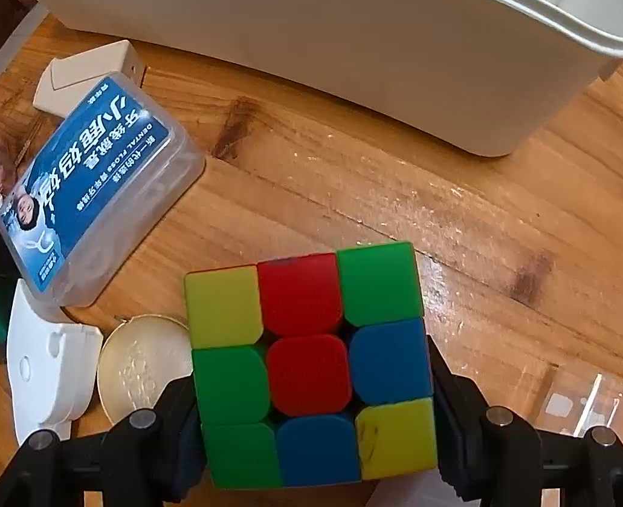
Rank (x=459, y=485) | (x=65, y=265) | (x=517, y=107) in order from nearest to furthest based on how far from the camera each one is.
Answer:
(x=459, y=485) → (x=517, y=107) → (x=65, y=265)

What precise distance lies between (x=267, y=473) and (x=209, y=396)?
0.069 feet

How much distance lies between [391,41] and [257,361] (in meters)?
0.090

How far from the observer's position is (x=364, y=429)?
0.232 ft

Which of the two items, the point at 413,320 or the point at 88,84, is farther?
the point at 88,84

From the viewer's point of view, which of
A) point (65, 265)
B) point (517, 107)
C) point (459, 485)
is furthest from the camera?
point (65, 265)

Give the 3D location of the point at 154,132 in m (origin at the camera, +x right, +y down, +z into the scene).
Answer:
(-0.054, -0.041, 0.115)

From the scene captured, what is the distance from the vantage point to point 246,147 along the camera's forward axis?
144mm

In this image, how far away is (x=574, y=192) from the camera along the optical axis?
12.7 cm

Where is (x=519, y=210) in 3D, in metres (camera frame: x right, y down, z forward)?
(0.081, -0.016, 0.128)

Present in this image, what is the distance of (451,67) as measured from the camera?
90 millimetres

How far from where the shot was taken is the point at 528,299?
12.1cm

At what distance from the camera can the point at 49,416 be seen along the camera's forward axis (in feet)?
0.344

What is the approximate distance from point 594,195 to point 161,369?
0.603 feet

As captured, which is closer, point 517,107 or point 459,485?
point 459,485

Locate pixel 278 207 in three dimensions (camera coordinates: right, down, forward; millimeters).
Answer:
(-12, -17, 138)

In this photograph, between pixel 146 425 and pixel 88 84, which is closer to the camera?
pixel 146 425

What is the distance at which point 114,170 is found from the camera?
11.3 centimetres

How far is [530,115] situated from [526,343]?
0.263 feet

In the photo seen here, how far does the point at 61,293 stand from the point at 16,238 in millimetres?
31

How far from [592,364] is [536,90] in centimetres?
10.8

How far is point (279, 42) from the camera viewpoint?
117 mm

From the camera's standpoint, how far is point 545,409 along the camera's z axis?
4.41 inches
